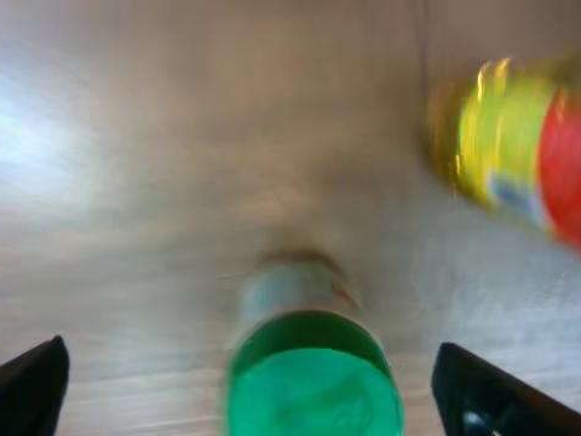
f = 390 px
sideways move needed to align with the bottle @ <535, 125>?
=> right 86 millimeters
The bottle @ <535, 125>: still ahead of the fingertips after they advance 30 millimeters in the direction they face?
=> yes
For the hand to aim right at the bottle @ <535, 125>, up or down according to its camera?
=> up
